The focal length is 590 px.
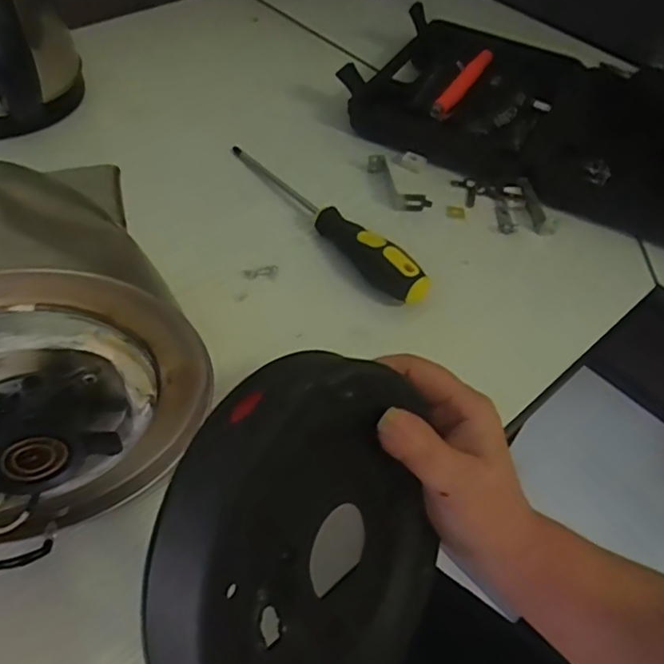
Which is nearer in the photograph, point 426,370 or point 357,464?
point 357,464

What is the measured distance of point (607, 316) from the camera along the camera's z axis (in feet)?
1.437

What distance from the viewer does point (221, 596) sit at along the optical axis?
181 millimetres

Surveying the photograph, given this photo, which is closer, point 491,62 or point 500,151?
point 500,151

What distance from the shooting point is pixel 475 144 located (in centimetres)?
52.1

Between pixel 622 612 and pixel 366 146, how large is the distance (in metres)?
0.394

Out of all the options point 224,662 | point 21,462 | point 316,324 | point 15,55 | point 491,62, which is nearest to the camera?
point 224,662

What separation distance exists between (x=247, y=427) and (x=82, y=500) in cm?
15.7

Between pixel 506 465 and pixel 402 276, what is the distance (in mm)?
155

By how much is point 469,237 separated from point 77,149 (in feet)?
1.133

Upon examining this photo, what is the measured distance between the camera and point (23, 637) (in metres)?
0.273

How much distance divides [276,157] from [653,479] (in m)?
0.480

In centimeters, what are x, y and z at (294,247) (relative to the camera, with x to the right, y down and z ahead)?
(-2.8, -6.3, 44.1)

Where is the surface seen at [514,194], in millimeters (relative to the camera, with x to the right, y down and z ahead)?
(150, -113, 485)

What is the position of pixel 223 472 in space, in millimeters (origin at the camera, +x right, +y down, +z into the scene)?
(-34, 44, 185)

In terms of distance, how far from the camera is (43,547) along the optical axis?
285 millimetres

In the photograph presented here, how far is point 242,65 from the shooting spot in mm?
602

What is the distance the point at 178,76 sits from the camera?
23.10 inches

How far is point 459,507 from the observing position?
0.263m

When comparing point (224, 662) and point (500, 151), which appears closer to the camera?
point (224, 662)

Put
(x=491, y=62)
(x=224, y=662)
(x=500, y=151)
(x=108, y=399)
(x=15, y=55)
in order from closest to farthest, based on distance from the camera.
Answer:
(x=224, y=662)
(x=108, y=399)
(x=15, y=55)
(x=500, y=151)
(x=491, y=62)

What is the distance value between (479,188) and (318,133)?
155mm

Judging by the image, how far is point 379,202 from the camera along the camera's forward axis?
0.480m
